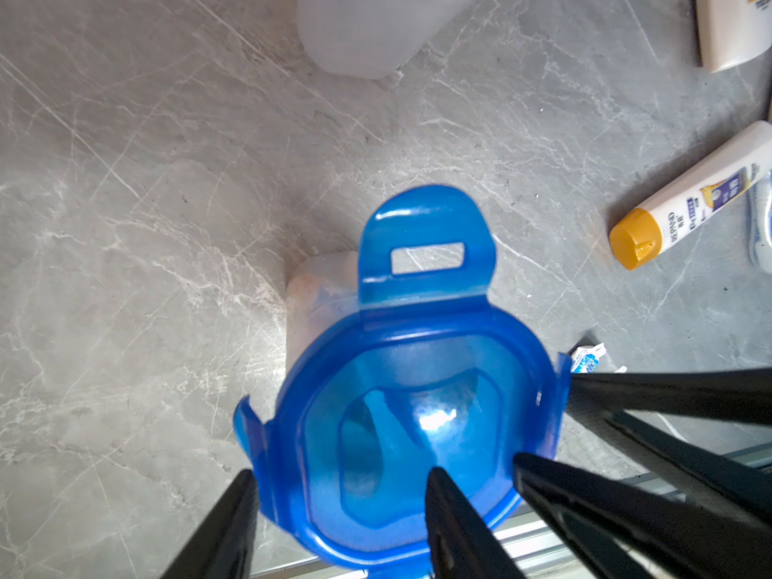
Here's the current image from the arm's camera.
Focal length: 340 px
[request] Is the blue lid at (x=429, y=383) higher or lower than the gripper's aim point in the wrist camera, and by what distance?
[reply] 1.2 inches up
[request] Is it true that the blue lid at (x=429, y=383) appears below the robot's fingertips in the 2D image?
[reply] no
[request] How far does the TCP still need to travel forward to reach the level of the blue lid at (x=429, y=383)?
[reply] about 0.2 inches
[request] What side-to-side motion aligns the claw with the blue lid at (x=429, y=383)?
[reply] 0.9 inches to the right
